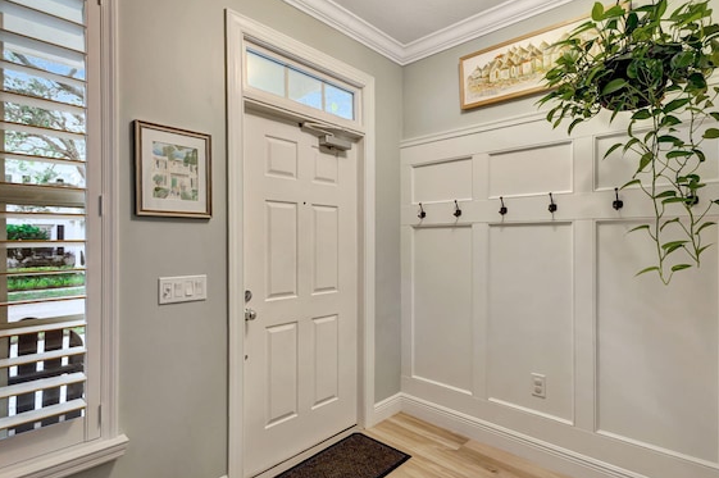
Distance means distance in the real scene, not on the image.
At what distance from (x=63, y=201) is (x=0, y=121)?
300 millimetres

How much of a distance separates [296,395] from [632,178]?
83.3 inches

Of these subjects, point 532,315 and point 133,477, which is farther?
point 532,315

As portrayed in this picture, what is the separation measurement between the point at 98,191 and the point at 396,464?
198cm

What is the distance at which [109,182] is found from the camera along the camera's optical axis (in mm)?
1502

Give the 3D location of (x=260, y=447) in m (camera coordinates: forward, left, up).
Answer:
(2.08, 0.52, -1.10)

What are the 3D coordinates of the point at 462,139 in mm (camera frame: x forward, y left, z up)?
(2431, -669, 650)

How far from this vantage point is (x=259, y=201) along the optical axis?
2077 mm

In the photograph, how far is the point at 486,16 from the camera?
2.28 m

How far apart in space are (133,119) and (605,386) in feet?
8.20

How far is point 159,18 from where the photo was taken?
1.62 m

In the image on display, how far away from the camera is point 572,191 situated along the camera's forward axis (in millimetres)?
1992

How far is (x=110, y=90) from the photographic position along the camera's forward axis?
149 cm

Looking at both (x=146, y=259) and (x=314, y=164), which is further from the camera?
(x=314, y=164)

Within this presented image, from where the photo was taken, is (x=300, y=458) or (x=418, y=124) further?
(x=418, y=124)

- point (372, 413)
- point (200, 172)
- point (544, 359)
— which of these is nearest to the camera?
point (200, 172)

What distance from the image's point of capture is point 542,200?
6.86 feet

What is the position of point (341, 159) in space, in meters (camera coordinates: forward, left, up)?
(2.48, 0.11, 0.52)

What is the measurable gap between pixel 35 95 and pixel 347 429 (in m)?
2.33

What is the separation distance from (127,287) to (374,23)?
82.4 inches

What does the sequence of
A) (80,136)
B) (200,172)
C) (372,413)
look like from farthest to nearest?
(372,413), (200,172), (80,136)

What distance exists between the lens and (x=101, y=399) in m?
1.50

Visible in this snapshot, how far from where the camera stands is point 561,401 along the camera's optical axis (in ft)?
6.71
